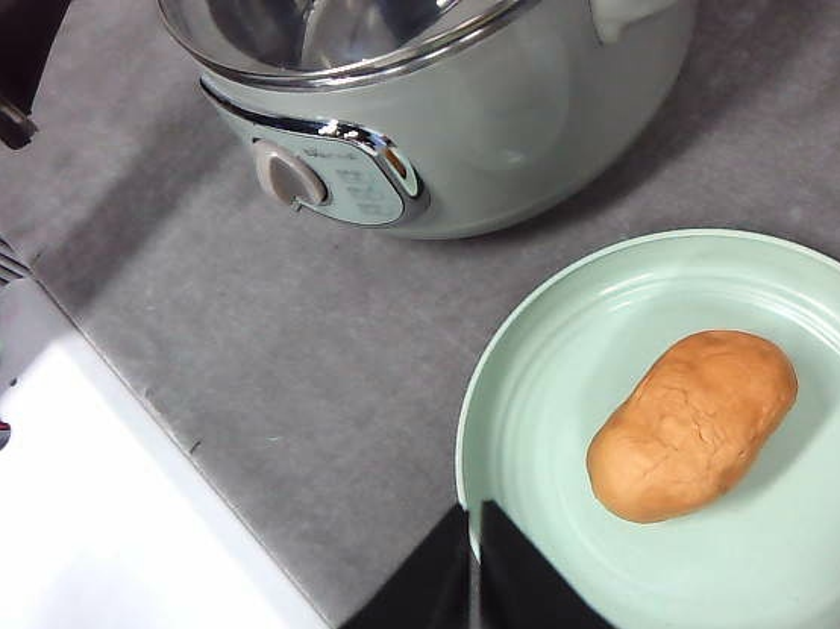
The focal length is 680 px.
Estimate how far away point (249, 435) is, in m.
0.383
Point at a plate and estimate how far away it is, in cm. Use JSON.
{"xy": [825, 608], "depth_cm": 26.4}
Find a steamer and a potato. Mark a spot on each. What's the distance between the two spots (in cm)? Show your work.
Steamer: at (475, 137), depth ≈ 28.7 cm
Potato: at (693, 426), depth ≈ 25.4 cm
Difference across the image ≈ 14.3 cm
Depth difference = 28.7 - 25.4 = 3.3 cm
Distance = sqrt(difference across the image^2 + depth difference^2) = sqrt(14.3^2 + 3.3^2) = 14.7 cm
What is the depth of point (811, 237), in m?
0.323
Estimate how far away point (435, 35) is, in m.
0.252
